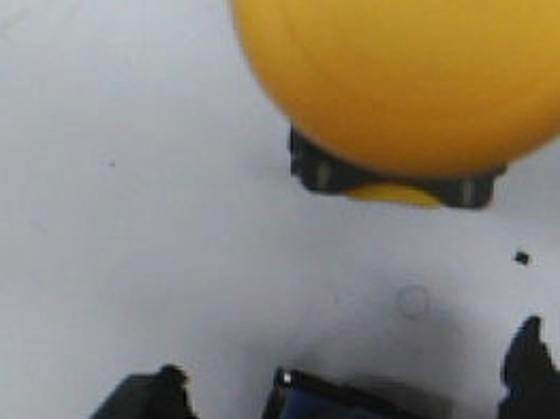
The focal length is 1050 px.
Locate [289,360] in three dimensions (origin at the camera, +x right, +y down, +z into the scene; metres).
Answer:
(0.002, 0.024, 0.169)

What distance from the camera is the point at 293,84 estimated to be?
0.10 meters

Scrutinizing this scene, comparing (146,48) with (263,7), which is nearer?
(263,7)

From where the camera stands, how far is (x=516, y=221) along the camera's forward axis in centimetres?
16.8

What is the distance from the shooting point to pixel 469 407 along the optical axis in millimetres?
167

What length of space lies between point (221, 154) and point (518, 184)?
48mm

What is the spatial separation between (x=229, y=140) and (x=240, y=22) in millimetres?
72

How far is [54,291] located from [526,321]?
0.249ft

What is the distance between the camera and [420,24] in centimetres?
9.4

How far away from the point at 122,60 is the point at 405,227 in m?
0.05

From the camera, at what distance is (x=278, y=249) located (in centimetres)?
17.0

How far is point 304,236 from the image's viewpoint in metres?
0.17

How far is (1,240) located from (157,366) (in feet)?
0.11

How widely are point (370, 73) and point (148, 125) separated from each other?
83 mm

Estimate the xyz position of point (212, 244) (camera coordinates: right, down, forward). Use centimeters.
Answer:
(-1.1, 0.6, 17.0)

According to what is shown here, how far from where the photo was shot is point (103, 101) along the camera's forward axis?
0.17m

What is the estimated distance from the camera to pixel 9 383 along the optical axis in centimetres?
17.2

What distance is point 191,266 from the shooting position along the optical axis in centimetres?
17.0

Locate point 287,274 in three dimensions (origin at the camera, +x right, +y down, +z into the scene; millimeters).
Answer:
(1, 11, 169)
